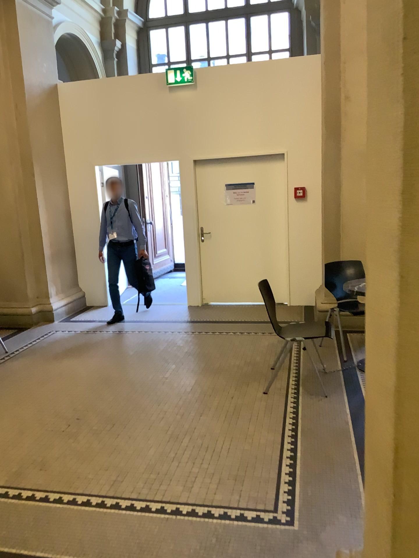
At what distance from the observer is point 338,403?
3309 millimetres

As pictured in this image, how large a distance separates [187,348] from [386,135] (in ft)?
12.6

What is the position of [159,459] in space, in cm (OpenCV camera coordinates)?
(-29, 110, 274)

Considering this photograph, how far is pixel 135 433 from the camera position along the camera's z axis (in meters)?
3.05

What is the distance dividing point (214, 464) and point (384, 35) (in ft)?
7.68

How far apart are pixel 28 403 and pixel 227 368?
164 centimetres

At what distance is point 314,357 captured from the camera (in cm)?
384

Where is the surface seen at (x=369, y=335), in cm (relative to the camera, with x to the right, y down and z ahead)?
(42, 16, 121)

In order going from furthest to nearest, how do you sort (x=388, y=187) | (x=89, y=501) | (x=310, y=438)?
1. (x=310, y=438)
2. (x=89, y=501)
3. (x=388, y=187)

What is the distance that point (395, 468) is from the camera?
101cm

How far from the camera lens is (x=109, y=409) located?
134 inches

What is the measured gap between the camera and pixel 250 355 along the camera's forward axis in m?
4.40

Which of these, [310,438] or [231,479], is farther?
[310,438]

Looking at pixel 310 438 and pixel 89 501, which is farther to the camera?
pixel 310 438

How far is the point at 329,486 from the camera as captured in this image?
94.6 inches

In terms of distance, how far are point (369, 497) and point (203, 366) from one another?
116 inches

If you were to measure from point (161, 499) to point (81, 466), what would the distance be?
0.61 meters

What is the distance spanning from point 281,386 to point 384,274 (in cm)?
274

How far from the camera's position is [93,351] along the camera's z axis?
468cm

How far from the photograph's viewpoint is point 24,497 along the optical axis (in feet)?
8.07

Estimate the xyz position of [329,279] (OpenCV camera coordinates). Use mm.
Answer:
(1037, 53, 3992)

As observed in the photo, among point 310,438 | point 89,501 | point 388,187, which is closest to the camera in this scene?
point 388,187
